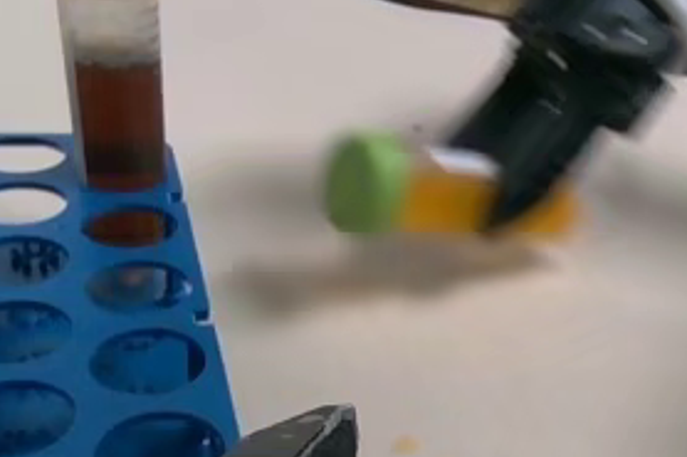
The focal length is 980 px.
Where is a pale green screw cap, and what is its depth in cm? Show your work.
Location: (366, 171)
Opposite edges: (368, 134), (368, 233)
Apparent size = 233 - 134 = 99 px
Physical size ~ 3.3 cm
Distance = focal length * physical size / apparent size = 980 * 3.3 / 99 = 32.7 cm
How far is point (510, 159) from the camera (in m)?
0.357
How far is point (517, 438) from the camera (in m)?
0.304
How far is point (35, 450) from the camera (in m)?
0.221
